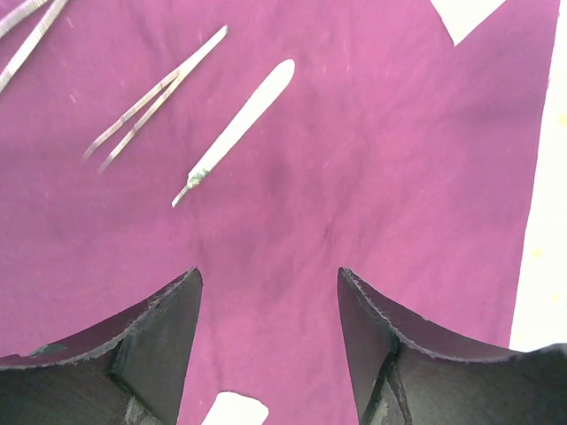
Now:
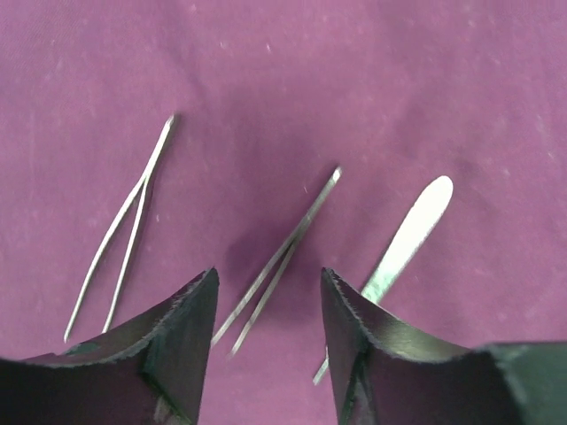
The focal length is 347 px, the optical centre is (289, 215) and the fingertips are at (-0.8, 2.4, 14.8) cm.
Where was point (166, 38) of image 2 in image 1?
out of view
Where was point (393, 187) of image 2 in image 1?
[259, 57]
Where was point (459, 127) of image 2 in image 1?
[303, 29]
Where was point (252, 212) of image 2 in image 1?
[158, 45]
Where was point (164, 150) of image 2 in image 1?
out of view
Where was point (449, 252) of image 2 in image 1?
[285, 115]
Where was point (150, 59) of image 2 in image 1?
out of view
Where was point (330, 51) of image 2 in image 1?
out of view
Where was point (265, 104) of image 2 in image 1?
out of view
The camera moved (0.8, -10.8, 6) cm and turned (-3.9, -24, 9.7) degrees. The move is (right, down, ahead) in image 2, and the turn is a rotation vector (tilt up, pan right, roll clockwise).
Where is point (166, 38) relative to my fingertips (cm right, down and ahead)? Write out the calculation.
Same point in image 1: out of view, so can't triangulate
Depth ≈ 13.4 cm
Right of the camera = (x - centre x) × depth / focal length = (166 - 289) × 13.4 / 347 = -4.7 cm
Down from the camera = (y - centre y) × depth / focal length = (38 - 215) × 13.4 / 347 = -6.8 cm
From the fingertips = (right, down, depth) - fingertips = (-4.7, -6.8, 13.4) - (-0.8, 2.4, 14.8) = (-3.9, -9.2, -1.4) cm
If I closed now, would that point be between the fingertips? no
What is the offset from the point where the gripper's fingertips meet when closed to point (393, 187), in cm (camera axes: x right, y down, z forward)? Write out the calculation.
Same point in image 1: (259, 57)
Lens distortion: small
With the camera's turn undone = (259, 57) rotated by (3.9, 24, -9.7) degrees = (378, 16)
Parallax in y = 16 - 187 = -171 px
Pixels from centre = 16 - 215 = -199 px
Depth = (focal length × move down - pixels from centre × move ahead) / parallax = (347 × (-10.8) - (-199) × 6) / (-171) = (-3747.6 - (-1194)) / (-171) = -2553.6 / (-171) = 14.9 cm
Right of the camera = (x - centre x) × depth / focal length = (393 - 289) × 14.9 / 347 = 4.5 cm
Down from the camera = (y - centre y) × depth / focal length = (187 - 215) × 14.9 / 347 = -1.2 cm
From the fingertips = (right, down, depth) - fingertips = (4.5, -1.2, 14.9) - (-0.8, 2.4, 14.8) = (5.3, -3.6, 0.1) cm
If I closed now, would that point be between the fingertips? no
